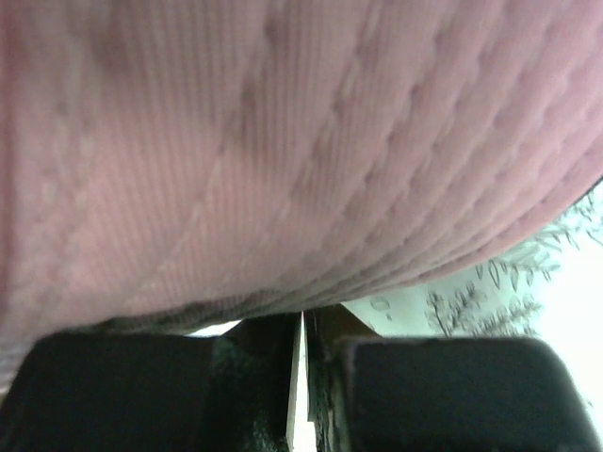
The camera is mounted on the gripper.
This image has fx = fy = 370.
- depth reading for point column 159, row 430: 3.0 cm
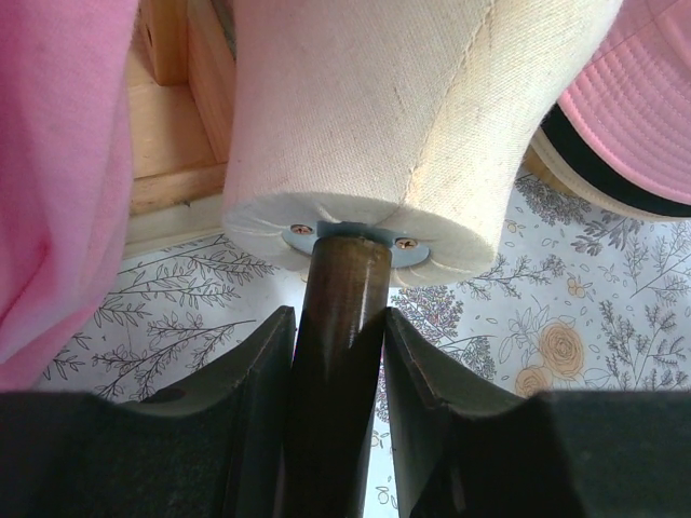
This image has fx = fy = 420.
- depth reading for point column 625, row 257: 34.5 cm
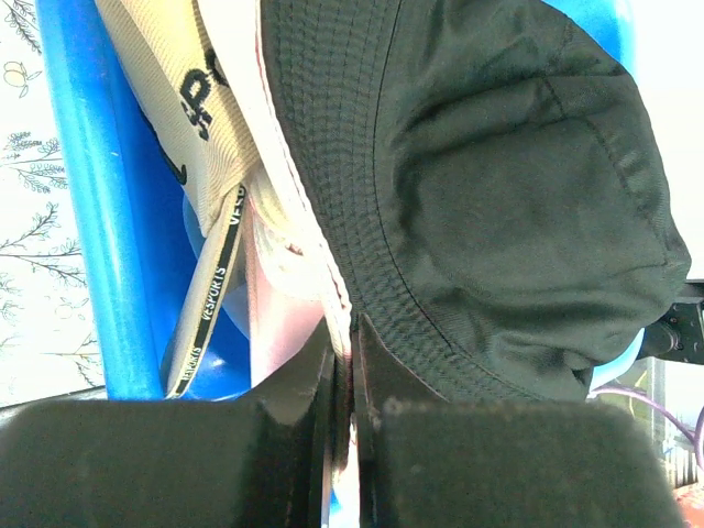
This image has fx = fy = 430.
- depth reading for point column 294, row 372: 9.4 cm
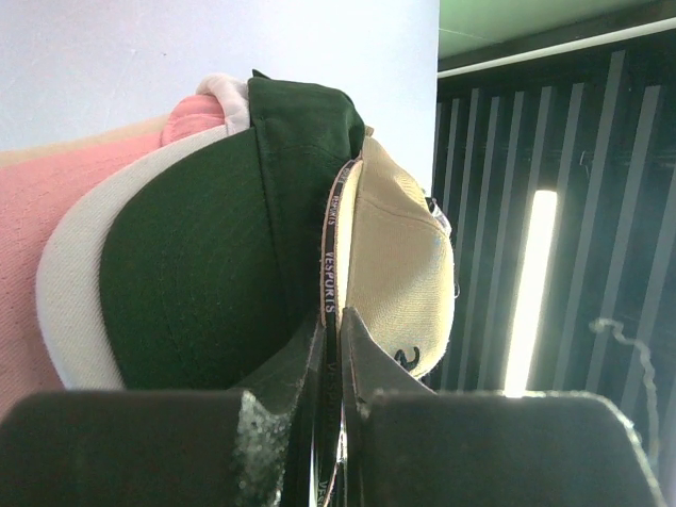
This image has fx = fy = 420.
- depth reading for point column 579, row 469: 3.0 cm
